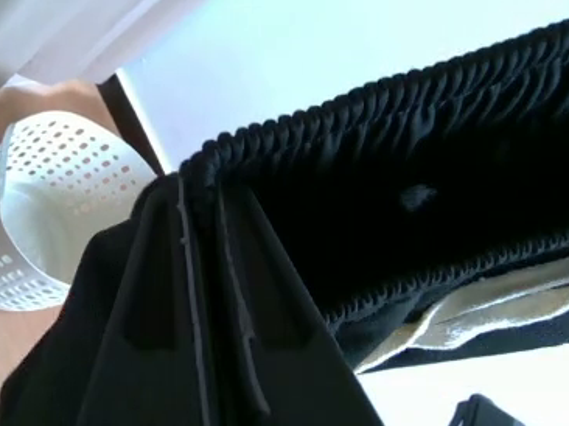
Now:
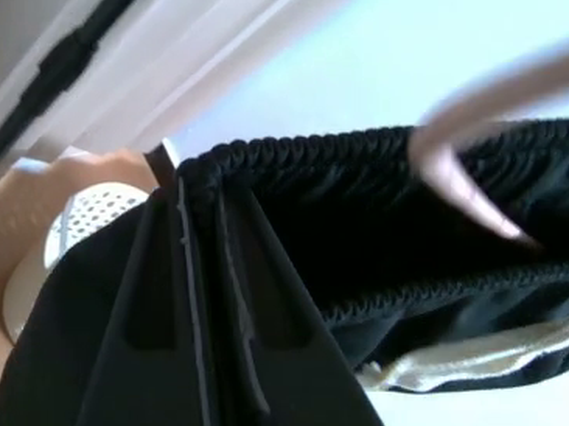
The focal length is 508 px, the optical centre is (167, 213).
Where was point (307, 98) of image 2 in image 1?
[264, 28]
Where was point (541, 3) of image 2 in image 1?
out of view
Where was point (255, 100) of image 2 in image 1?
[212, 29]
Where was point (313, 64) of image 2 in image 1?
out of view
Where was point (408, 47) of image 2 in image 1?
out of view
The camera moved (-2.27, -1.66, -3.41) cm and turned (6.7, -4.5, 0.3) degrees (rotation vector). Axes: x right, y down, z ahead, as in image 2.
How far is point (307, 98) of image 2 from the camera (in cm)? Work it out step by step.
Same point in image 1: (264, 28)
Lens distortion: small
With the camera's turn undone = (264, 28) rotated by (-6.7, 4.5, -0.3) degrees = (301, 90)
Shift in y = 90 − 98 = -8 px, too small to triangulate
Estimated depth ≈ 133.9 cm
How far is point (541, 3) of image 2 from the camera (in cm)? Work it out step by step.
Same point in image 1: out of view, so can't triangulate
Estimated depth ≈ 101.6 cm
